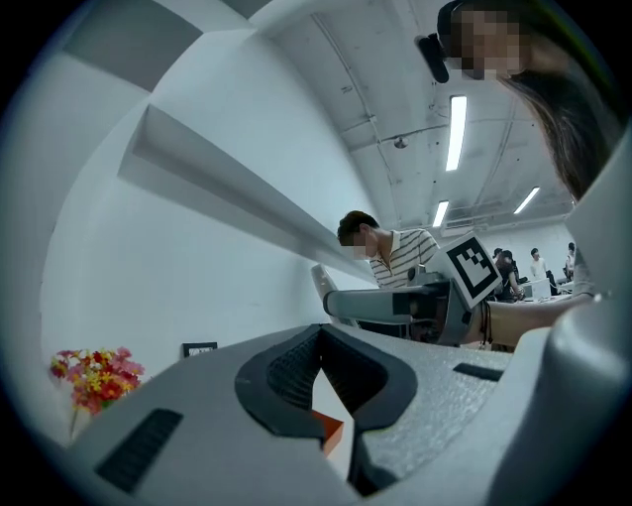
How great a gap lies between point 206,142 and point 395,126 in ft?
7.88

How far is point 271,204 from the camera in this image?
2.207 feet

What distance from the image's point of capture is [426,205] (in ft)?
10.88

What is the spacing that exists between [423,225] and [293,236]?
4.80m

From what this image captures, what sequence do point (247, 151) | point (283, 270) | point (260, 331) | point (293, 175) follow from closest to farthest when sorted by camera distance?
point (247, 151)
point (260, 331)
point (293, 175)
point (283, 270)

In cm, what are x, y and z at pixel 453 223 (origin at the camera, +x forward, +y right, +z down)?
(349.5, 410.0, -86.9)

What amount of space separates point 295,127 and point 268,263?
33.06 inches

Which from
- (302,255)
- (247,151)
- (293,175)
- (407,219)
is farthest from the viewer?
(407,219)

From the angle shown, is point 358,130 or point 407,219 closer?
point 358,130

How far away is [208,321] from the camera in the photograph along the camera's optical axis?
1.355 ft

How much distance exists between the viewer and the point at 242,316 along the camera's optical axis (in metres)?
0.53

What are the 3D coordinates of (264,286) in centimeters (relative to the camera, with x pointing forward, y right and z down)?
(64.9, -23.0, 15.0)

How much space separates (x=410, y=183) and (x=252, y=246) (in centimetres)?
343.0

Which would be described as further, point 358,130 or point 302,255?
point 358,130

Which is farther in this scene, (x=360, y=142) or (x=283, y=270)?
(x=360, y=142)

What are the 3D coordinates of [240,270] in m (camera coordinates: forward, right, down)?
(0.558, -0.301, 0.069)

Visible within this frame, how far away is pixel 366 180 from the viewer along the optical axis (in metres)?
2.55

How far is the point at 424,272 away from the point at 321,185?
917 millimetres

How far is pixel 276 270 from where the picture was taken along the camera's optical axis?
0.73 meters

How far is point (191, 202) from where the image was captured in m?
0.42

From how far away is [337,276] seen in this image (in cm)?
132.3

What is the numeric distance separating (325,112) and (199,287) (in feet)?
6.88

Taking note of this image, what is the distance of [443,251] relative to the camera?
0.411 ft
